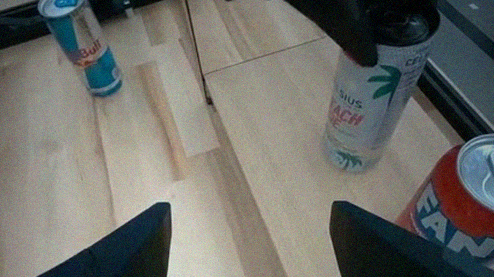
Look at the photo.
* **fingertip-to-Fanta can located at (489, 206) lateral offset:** 0.13 m right.
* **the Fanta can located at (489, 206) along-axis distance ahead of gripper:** 0.08 m.
